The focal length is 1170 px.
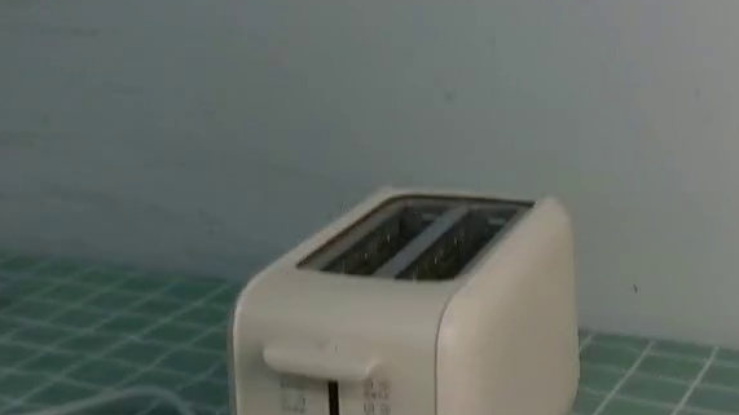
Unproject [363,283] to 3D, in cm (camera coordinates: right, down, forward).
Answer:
(-0.3, 3.6, 55.8)

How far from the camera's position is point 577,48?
79.2 cm

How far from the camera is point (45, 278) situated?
110.3 cm

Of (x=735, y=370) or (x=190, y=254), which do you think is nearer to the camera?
(x=735, y=370)

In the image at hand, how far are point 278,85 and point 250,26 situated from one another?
4.9cm

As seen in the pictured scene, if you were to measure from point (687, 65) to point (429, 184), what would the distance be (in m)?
0.222

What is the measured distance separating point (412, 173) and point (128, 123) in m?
0.257

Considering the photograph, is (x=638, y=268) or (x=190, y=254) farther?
(x=190, y=254)

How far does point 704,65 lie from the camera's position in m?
0.755

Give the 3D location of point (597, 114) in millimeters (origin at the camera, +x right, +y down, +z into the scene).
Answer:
(157, -65, 804)

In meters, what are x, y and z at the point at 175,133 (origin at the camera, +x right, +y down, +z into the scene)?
(-0.157, -0.060, 0.981)

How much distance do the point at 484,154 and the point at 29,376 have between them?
1.238 ft

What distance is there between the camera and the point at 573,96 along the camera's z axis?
2.645 ft

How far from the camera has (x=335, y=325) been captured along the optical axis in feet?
1.776

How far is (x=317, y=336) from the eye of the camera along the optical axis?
54.5cm

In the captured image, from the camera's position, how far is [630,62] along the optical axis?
2.554 feet

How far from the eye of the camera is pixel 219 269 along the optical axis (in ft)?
3.410

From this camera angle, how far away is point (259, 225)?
98.3 cm

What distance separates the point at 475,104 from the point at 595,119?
0.297ft

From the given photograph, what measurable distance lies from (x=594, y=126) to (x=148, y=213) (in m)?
0.414
